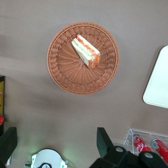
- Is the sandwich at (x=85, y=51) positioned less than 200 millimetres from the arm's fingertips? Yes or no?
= No
